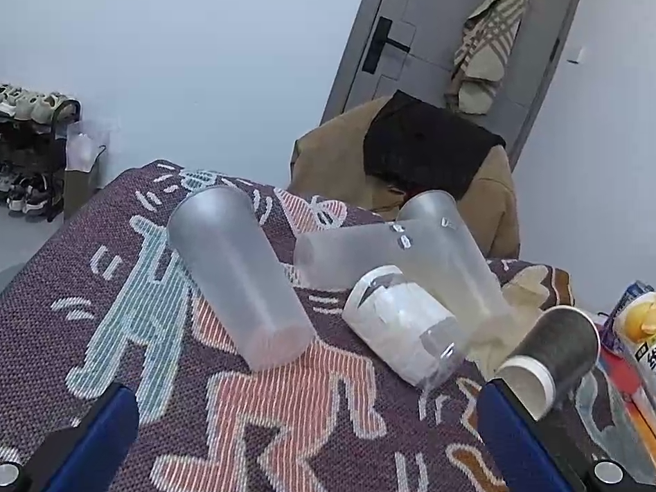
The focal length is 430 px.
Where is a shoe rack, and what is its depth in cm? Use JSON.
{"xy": [41, 152], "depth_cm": 154.5}
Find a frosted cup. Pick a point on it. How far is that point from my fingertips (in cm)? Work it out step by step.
Where the fingertips would meet: pixel (304, 377), depth ≈ 13.1 cm
Frosted cup: pixel (215, 233), depth ≈ 34.8 cm
Forward = object depth − fingertip depth = 34.8 − 13.1 = 21.7 cm
Right of the fingertips ≈ -7.5 cm
Down from the fingertips ≈ -6.2 cm
Straight-line distance = √(forward² + right² + down²) = √(21.7² + (-7.5)² + (-6.2)²) = 23.8 cm
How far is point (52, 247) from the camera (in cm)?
33.5
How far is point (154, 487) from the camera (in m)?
0.214
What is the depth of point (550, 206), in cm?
148.2
